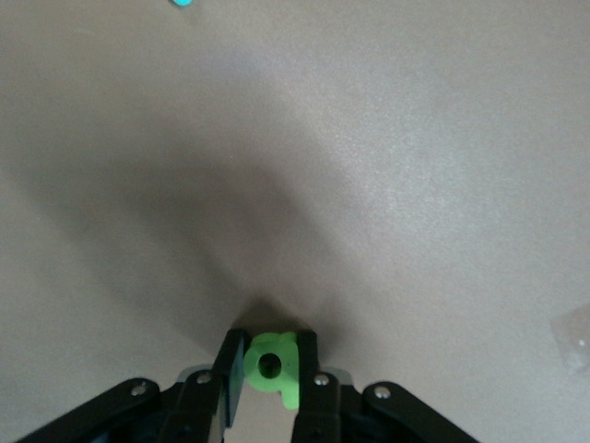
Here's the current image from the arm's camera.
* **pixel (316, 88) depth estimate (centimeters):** 14.1
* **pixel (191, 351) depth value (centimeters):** 16.0
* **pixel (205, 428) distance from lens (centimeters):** 8.8
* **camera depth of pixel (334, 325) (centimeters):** 15.8
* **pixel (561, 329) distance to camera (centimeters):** 15.9
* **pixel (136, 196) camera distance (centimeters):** 14.8
